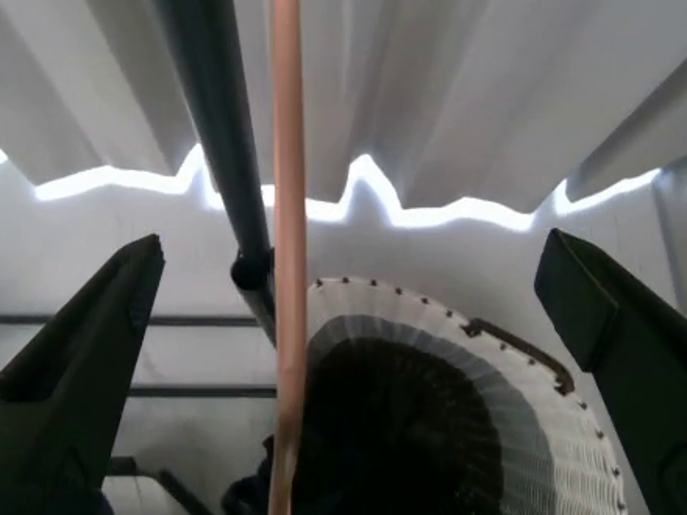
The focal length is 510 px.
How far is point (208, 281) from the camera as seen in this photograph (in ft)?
3.537

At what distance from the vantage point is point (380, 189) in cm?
115.8

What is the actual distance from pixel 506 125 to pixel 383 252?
1.216 feet

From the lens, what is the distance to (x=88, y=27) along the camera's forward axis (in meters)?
0.698

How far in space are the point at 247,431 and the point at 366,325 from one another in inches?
14.70

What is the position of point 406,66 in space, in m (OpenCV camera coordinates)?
(0.100, -0.304, 0.806)

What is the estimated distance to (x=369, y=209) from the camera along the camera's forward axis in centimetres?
114.8

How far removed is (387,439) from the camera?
1.018 meters

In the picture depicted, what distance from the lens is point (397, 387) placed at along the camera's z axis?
1.011m

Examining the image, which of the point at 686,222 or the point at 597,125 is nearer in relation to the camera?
the point at 597,125

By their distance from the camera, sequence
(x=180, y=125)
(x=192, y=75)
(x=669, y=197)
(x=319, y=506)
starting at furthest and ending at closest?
(x=669, y=197) → (x=180, y=125) → (x=319, y=506) → (x=192, y=75)

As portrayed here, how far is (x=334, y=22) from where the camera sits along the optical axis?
684mm

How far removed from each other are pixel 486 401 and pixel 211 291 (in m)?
0.591

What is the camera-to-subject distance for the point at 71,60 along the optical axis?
30.00 inches

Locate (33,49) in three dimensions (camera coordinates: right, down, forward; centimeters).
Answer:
(-48.1, -32.4, 75.0)

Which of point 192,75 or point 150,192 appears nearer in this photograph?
point 192,75

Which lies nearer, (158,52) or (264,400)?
(158,52)

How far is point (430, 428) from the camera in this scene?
3.281ft

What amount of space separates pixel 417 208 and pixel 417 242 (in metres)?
0.077

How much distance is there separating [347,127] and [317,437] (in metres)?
0.526

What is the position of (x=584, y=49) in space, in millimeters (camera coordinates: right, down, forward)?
(353, -306, 756)

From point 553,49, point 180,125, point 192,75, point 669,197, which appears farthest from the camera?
point 669,197

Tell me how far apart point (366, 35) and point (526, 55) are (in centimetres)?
24.6
